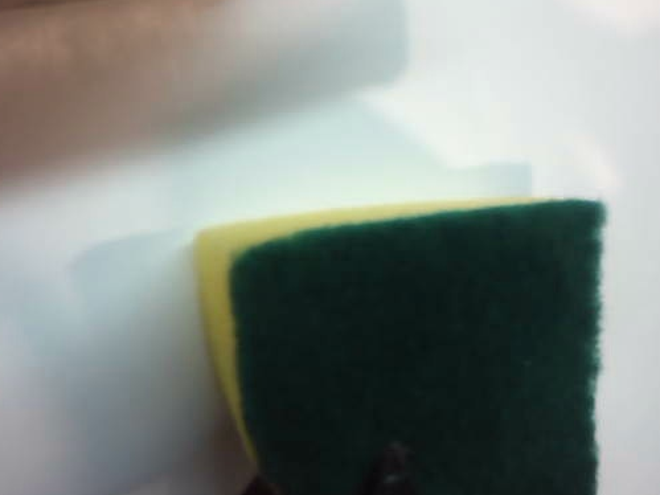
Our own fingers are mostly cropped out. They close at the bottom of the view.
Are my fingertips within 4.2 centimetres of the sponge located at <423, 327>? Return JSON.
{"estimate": true}
